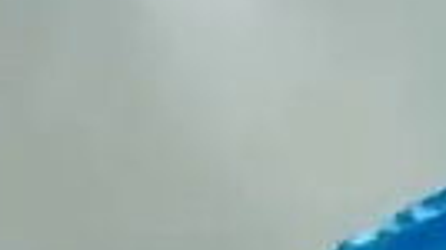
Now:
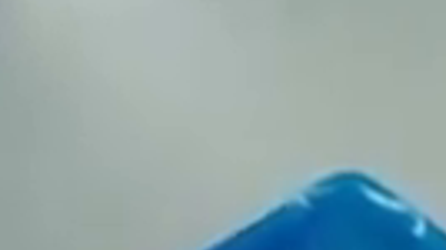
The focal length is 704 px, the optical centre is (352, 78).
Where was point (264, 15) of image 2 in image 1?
out of view
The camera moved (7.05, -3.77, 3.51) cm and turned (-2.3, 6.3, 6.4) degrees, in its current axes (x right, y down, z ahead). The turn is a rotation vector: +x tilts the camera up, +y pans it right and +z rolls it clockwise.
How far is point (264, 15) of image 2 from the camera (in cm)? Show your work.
Match in image 1: out of view, so can't triangulate
Depth: about 40.6 cm
